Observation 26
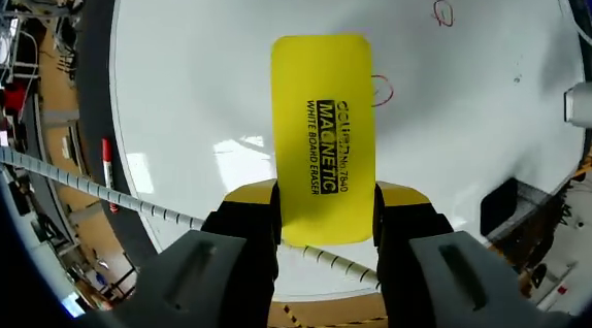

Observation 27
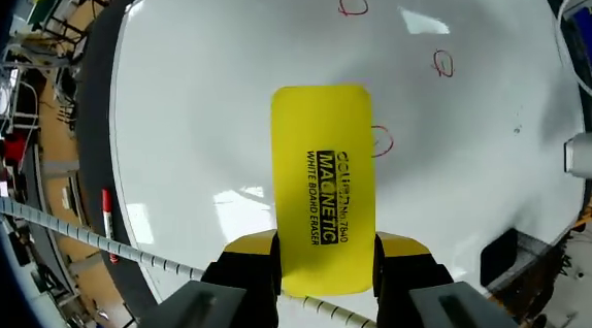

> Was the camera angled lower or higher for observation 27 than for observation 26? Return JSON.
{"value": "higher"}
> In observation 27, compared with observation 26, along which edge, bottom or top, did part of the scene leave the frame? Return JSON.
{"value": "bottom"}
